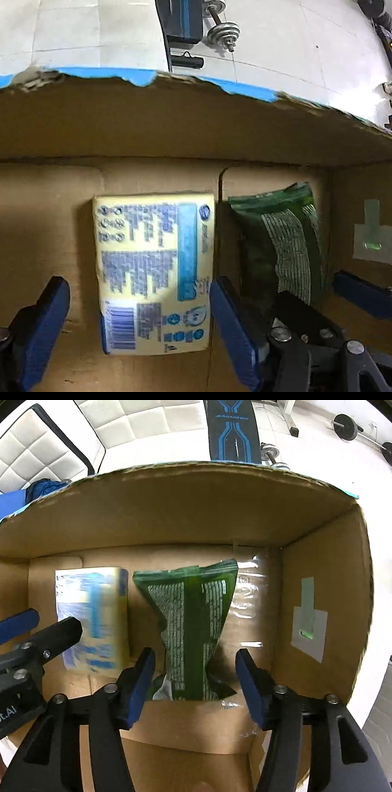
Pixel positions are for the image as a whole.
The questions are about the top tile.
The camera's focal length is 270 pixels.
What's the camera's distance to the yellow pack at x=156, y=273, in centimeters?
Estimated at 13.4 cm.
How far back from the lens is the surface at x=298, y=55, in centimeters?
That's 118.4 cm.
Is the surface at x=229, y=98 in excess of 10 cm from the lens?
nope
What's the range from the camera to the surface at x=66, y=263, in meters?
Around 0.152 m.
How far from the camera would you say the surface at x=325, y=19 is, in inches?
52.6 in, roughly.
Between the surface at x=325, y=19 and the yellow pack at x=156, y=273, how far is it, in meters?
About 1.908 m apart.
